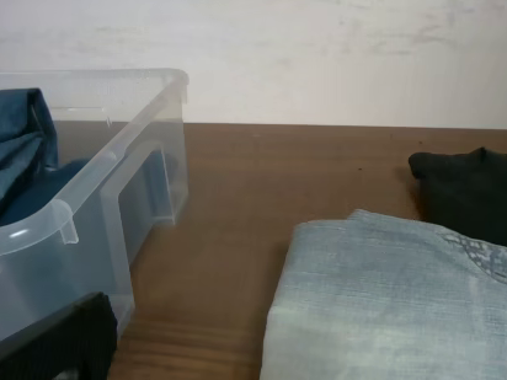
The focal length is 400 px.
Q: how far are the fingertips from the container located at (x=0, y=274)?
approx. 0.190 m
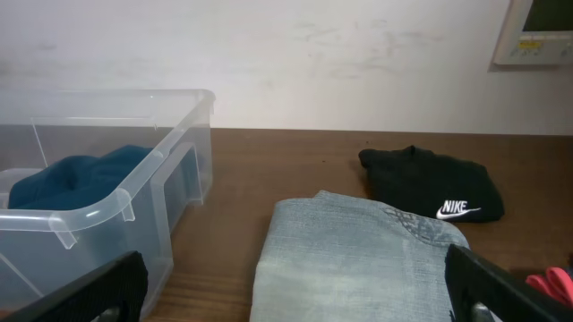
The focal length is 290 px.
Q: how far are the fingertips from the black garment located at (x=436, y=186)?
approx. 0.354 m
